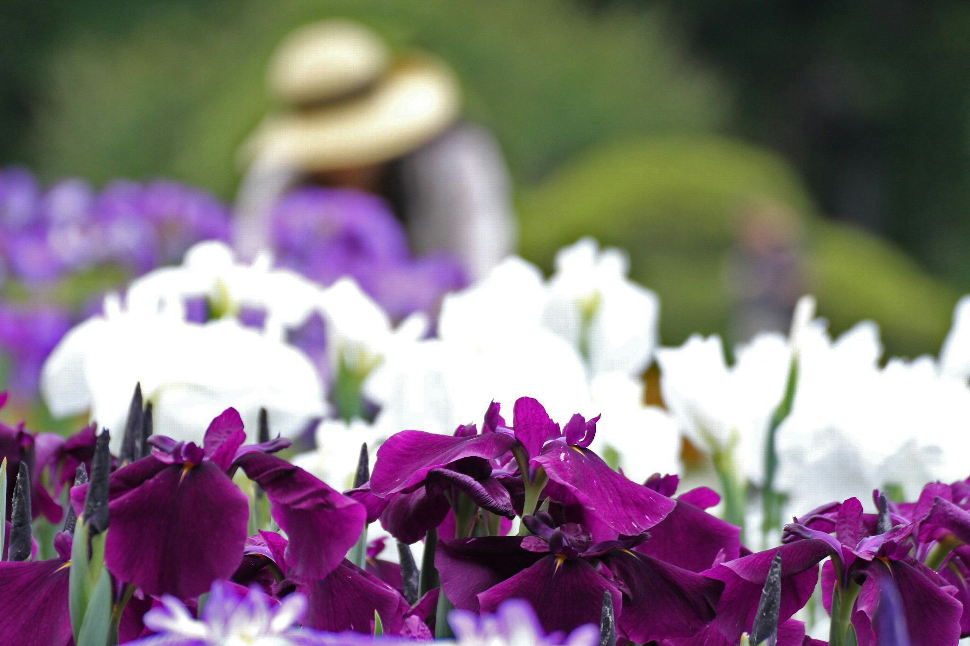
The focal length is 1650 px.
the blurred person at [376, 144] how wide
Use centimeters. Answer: Best guess: 41.8 centimeters.
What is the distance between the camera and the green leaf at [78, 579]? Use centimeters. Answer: Roughly 85.5 centimeters from the viewpoint.
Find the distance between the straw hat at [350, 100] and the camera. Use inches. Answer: Depth: 100.5 inches.
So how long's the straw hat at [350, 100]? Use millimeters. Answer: About 339 millimeters.
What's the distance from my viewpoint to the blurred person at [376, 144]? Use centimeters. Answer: About 244.9 centimeters.
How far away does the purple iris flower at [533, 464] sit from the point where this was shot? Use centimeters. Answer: It's roughly 87.5 centimeters from the lens.
